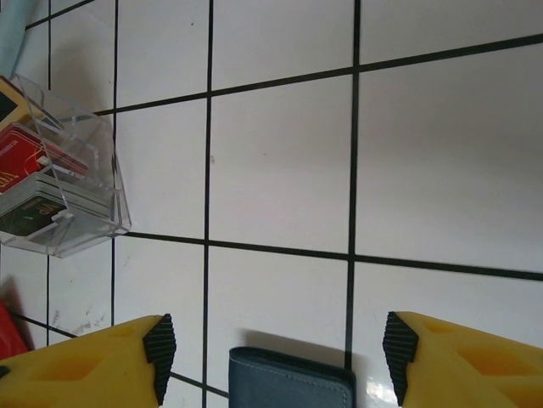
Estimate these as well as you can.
Camera-to-pixel 103,17 range? -> 28.1 cm.
Can you estimate how far pixel 68,213 is from the worktop located at 280,170? -> 16.5 cm.
how far away is the worktop located at 280,170 from the camera in this shot -> 20.0 cm.
Is the camera more than 8 cm away from the card holder located at 291,380? -> Yep.
From this vantage point, how far off is pixel 153,63? -> 25.2 cm.
